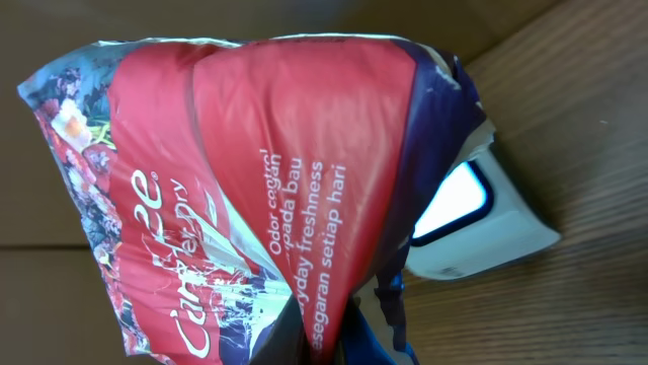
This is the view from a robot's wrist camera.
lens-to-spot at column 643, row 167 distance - 18.5 centimetres
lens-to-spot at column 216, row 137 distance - 7.5 centimetres
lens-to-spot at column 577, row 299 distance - 19.9 centimetres
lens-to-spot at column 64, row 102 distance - 9.1 centimetres
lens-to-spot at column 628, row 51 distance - 19.6 centimetres
